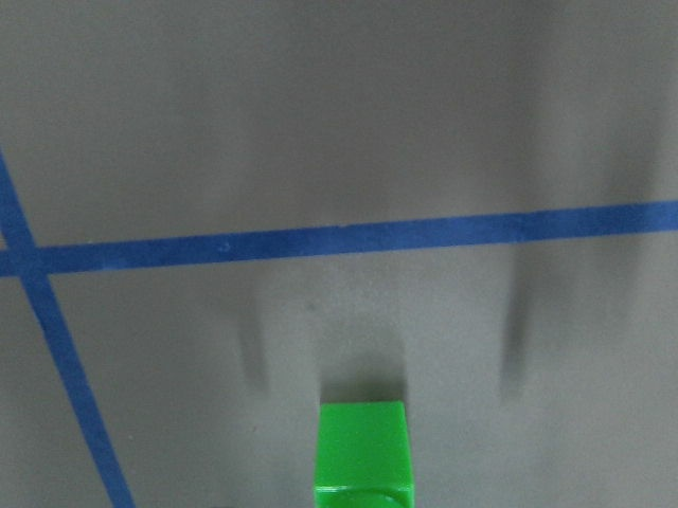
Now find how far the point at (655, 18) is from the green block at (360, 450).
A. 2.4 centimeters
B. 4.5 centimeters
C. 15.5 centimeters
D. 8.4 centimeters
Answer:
C
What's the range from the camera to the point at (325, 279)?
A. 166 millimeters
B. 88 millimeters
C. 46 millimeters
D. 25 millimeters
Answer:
A
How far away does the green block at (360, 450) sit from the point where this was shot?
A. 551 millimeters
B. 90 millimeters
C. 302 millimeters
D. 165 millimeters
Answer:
D
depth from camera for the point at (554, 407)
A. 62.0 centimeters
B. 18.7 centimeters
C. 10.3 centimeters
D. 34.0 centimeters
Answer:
B
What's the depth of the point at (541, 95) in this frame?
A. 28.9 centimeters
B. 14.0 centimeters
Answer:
B
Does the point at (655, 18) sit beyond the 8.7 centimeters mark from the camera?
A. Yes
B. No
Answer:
A
